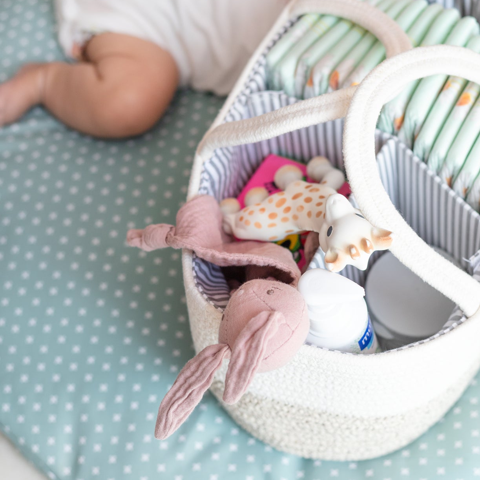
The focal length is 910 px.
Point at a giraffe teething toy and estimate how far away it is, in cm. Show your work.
Pixel: (307, 216)
Opposite edges: (225, 199), (391, 236)
Size in the image = √((391 - 225)² + (236 - 199)²) = 170 px
True size ≈ 13.8 cm
Depth = focal length · true size / size in the image = 910 · 13.8 / 170 = 73.9 cm
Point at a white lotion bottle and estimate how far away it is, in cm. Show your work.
Pixel: (337, 313)
Opposite edges: (308, 270), (363, 353)
Size in the image = √((363 - 308)² + (353 - 270)²) = 100 px
True size ≈ 7.1 cm
Depth = focal length · true size / size in the image = 910 · 7.1 / 100 = 64.6 cm
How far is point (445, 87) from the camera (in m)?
0.78
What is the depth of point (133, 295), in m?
0.89
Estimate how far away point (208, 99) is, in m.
1.06
